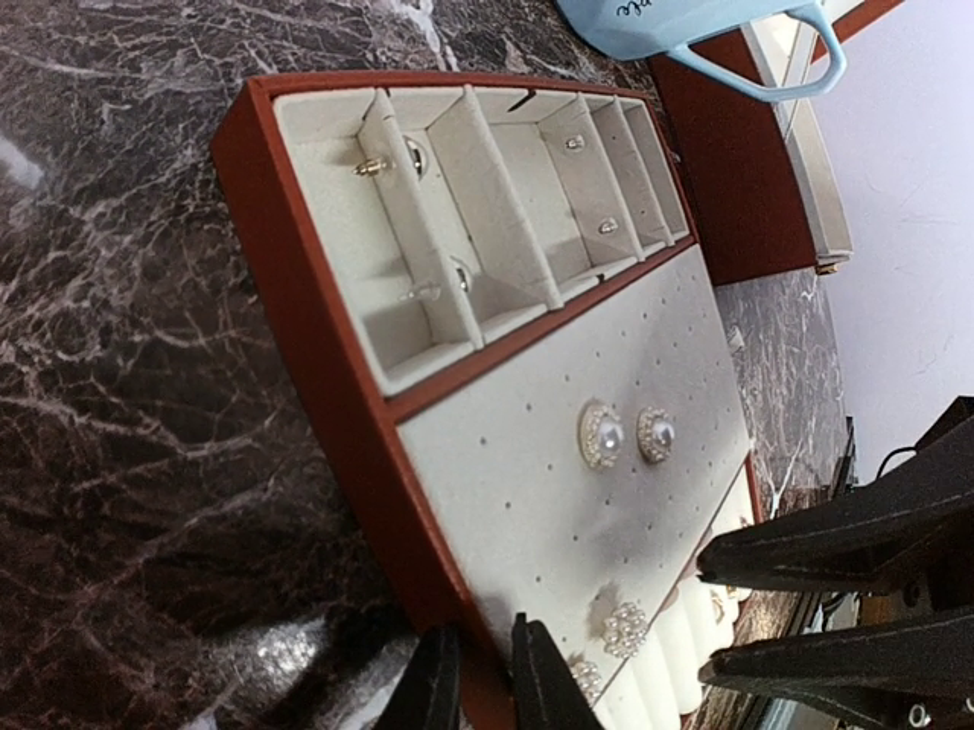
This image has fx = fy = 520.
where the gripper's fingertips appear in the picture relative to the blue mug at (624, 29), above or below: below
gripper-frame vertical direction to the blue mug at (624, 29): up
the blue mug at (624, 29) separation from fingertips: 21 cm
